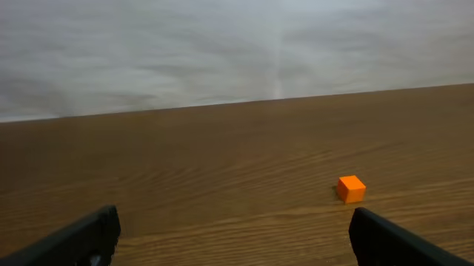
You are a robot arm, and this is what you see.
**Distance from the end of the fingers to the orange cube, please.**
285 mm.

